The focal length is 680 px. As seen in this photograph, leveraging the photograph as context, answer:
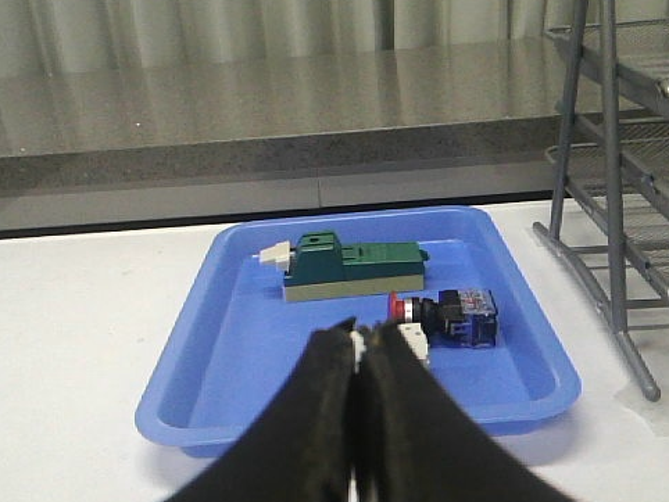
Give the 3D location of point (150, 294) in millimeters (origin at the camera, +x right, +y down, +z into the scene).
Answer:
(-165, 39, 620)

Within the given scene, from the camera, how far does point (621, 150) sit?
0.438m

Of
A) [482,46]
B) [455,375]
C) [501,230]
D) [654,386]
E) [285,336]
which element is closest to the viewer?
[654,386]

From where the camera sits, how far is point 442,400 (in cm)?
9.1

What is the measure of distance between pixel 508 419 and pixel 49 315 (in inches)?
16.17

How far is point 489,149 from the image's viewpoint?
0.716 m

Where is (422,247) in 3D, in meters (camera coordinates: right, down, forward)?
(0.085, -0.003, 0.653)

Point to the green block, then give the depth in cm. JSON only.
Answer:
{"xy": [353, 271], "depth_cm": 56.5}

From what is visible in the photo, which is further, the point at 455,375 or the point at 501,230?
the point at 501,230

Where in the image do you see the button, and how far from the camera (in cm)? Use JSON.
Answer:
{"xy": [443, 315], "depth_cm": 48.3}

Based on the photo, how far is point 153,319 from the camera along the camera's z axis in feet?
1.893

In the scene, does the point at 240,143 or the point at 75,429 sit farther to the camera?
the point at 240,143

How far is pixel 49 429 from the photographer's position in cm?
45.7

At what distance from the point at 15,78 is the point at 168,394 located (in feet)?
3.347

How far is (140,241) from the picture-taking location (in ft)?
2.401

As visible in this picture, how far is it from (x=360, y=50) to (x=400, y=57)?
4.86 inches

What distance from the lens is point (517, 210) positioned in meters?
0.719

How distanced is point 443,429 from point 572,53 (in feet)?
1.598

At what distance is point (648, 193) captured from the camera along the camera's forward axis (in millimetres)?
413

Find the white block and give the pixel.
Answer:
(418,343)
